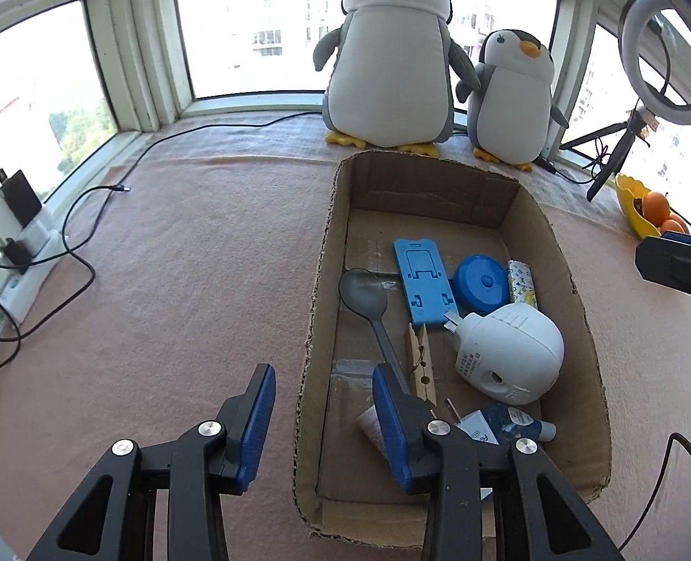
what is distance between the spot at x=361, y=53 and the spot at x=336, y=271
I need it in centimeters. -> About 28.3 cm, straight-line.
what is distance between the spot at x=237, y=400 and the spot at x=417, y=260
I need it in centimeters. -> About 17.8 cm, straight-line.
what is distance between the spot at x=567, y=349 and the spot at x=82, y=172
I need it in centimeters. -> About 62.6 cm, straight-line.
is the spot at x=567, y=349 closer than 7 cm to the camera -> No
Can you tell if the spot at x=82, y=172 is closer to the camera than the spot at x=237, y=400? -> No
